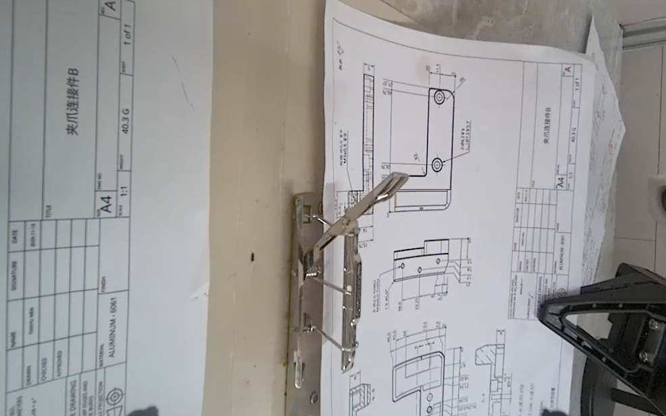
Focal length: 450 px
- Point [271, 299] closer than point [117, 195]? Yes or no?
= No
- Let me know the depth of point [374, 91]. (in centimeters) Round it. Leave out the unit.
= 25
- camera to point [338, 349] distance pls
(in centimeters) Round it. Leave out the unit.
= 24
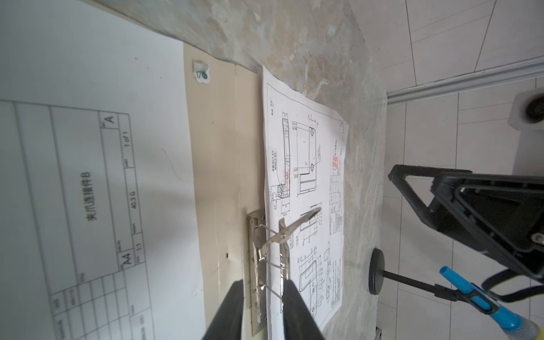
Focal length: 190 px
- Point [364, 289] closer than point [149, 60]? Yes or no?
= No
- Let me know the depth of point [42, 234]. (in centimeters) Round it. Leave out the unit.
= 7
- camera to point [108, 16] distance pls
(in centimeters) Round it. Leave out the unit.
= 9
